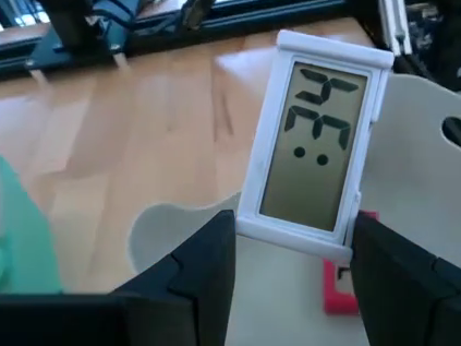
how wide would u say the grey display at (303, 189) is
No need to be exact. 22 mm.
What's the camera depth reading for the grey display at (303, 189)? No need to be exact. 101 mm.
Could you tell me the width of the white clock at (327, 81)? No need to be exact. 32 mm.
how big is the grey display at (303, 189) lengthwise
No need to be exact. 45 mm.
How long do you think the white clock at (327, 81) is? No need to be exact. 60 mm.
